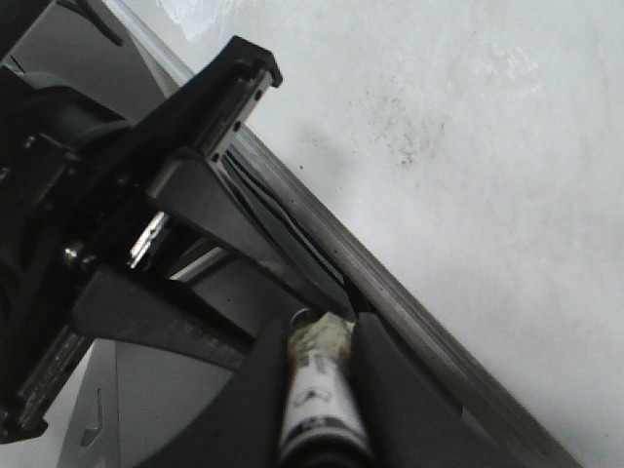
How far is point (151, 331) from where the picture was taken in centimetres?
15.8

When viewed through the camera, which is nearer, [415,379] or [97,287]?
[415,379]

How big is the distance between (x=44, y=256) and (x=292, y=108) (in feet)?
0.63

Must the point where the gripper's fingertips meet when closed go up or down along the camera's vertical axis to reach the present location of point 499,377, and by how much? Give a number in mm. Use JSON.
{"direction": "down", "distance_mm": 35}

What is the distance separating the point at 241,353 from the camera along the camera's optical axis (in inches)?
6.35

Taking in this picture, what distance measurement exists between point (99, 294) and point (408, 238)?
14.7 cm

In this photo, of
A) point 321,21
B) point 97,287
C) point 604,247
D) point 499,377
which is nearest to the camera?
point 97,287

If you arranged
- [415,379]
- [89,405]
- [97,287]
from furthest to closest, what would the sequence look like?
1. [89,405]
2. [97,287]
3. [415,379]

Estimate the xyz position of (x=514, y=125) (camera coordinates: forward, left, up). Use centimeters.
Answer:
(19.8, -8.2, 4.1)

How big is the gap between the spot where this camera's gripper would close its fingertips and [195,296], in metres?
0.07

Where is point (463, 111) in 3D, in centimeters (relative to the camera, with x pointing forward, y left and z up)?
(21.5, -6.6, 5.0)

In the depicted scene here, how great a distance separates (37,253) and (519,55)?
0.19 meters

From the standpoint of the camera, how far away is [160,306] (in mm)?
157

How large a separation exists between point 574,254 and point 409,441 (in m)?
0.15

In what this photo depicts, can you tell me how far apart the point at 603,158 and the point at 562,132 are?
18mm

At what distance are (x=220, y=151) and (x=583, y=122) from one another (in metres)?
0.13

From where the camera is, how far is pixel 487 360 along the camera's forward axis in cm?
21.2

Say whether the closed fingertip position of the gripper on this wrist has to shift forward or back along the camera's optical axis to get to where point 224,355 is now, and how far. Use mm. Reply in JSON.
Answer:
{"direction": "forward", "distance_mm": 44}

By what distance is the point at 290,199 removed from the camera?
1.017ft

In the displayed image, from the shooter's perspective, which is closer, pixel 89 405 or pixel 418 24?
pixel 418 24

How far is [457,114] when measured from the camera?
0.22m

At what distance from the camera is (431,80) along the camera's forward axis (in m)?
0.23

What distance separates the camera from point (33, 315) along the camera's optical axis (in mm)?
156

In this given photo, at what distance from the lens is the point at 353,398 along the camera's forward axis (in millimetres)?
78

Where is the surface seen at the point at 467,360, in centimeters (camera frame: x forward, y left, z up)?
(21.6, -6.8, -6.1)

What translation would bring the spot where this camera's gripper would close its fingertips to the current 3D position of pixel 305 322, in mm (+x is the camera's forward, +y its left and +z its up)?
(7, 3, 6)

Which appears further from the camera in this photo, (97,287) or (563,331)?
(563,331)
